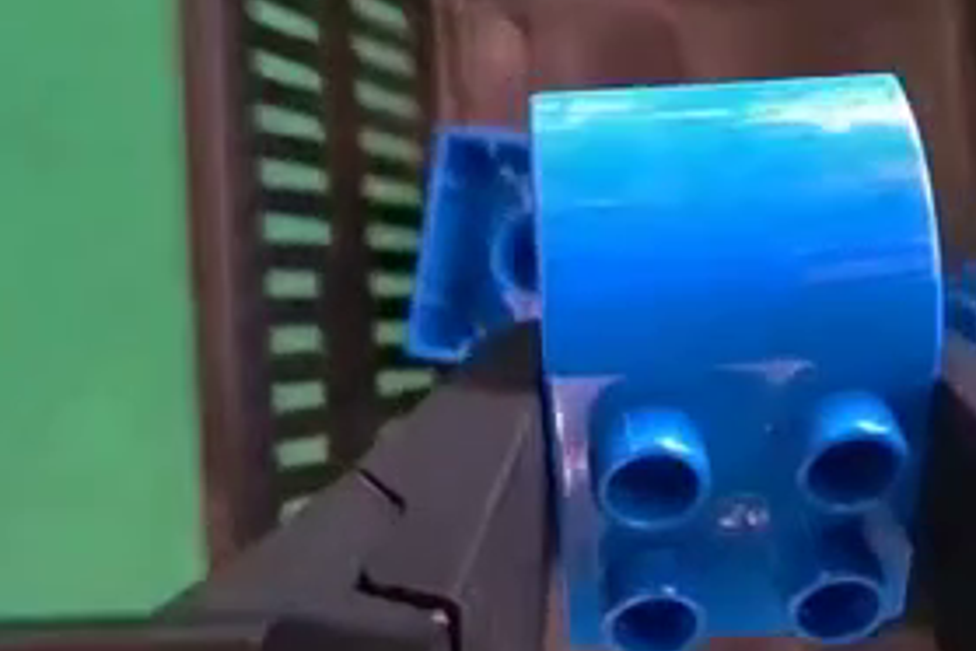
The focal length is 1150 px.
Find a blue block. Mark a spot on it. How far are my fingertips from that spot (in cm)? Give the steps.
Where the fingertips would meet: at (761, 399), depth: about 10.9 cm
Blue block: at (725, 330), depth: about 8.5 cm
Ahead = object depth - fingertip depth = 8.5 - 10.9 = -2.4 cm
Right of the fingertips: about -0.5 cm
Down from the fingertips: about -0.9 cm
Distance = sqrt(ahead^2 + right^2 + down^2) = sqrt((-2.4)^2 + (-0.5)^2 + (-0.9)^2) = 2.6 cm
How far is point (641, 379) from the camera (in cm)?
8.6
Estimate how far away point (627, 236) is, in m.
0.085
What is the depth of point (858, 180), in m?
0.086
